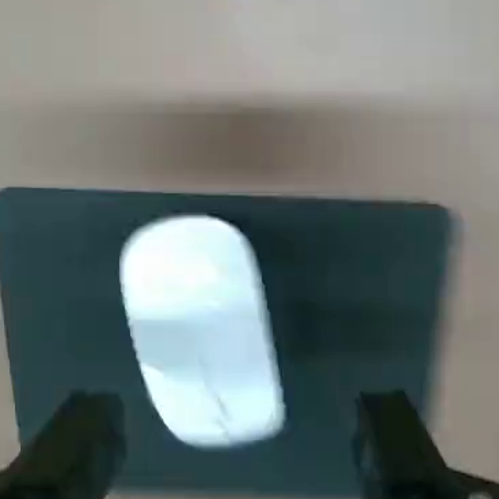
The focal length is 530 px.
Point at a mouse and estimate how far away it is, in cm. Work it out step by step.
Pixel: (202, 325)
Endpoints: (133, 346), (269, 317)
Span in the image = √((269 - 133)² + (346 - 317)²) = 139 px
True span ≈ 5.8 cm
Distance = focal length × true span / span in the image = 530 × 5.8 / 139 = 22.1 cm
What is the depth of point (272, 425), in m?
0.242
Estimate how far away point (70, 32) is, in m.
0.215
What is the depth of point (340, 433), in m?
0.265
